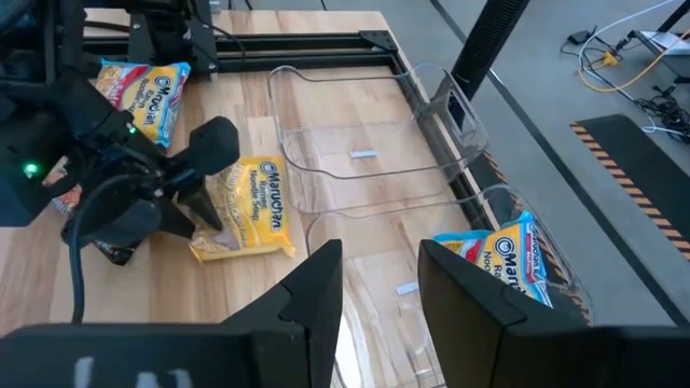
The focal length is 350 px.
Operator: How far am I from the yellow packet located at (245, 188), measured at the fingertips, in centimetres? Roughly is fine.
Robot: Approx. 35 centimetres
